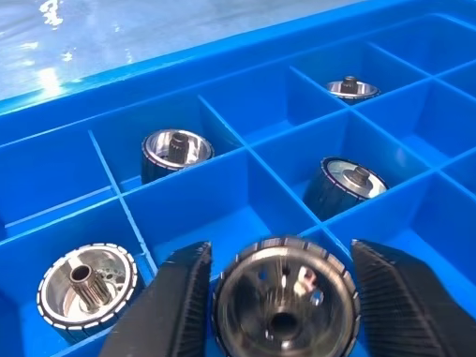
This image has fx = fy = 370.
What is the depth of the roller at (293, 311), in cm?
9.2
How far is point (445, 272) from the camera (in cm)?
15.4
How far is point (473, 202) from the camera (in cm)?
13.5
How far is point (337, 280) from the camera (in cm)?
8.7
